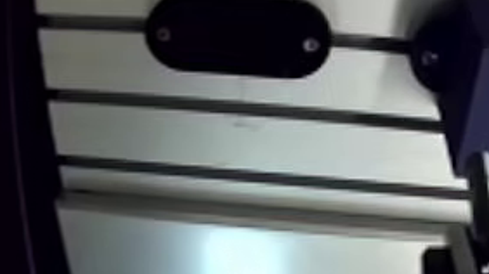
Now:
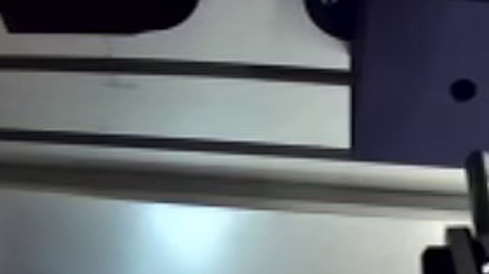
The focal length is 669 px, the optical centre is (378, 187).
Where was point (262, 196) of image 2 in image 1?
[353, 226]
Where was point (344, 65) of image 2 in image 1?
[435, 114]
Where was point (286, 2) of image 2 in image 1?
[394, 62]
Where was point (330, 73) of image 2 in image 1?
[423, 121]
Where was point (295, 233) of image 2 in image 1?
[377, 259]
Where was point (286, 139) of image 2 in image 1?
[378, 177]
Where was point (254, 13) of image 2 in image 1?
[366, 70]
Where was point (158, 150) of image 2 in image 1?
[268, 184]
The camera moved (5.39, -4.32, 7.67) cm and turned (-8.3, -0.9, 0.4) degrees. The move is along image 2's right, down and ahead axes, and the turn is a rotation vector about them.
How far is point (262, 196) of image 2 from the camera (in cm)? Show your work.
Same point in image 1: (353, 226)
Lens distortion: small
Without the rotation = (353, 226) rotated by (8.3, 0.9, -0.4) degrees = (363, 129)
Parallax in x = 363 − 262 = 101 px
Pixels from centre = 363 − 378 = -15 px
Depth = (focal length × move right − pixels from centre × move ahead) ÷ parallax = (669 × 5.39 − (-15) × 7.67) ÷ 101 = (3605.91 − (-115.05)) ÷ 101 = 3720.96 ÷ 101 = 36.8 cm
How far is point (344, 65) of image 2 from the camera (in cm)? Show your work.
Same point in image 1: (435, 114)
Lens distortion: small
Without the rotation = (435, 114) rotated by (8.3, 0.9, -0.4) degrees = (446, 13)
Parallax in x = 446 − 344 = 102 px
Pixels from centre = 446 − 378 = 68 px
Depth = (focal length × move right − pixels from centre × move ahead) ÷ parallax = (669 × 5.39 − 68 × 7.67) ÷ 102 = (3605.91 − 521.56) ÷ 102 = 3084.35 ÷ 102 = 30.2 cm
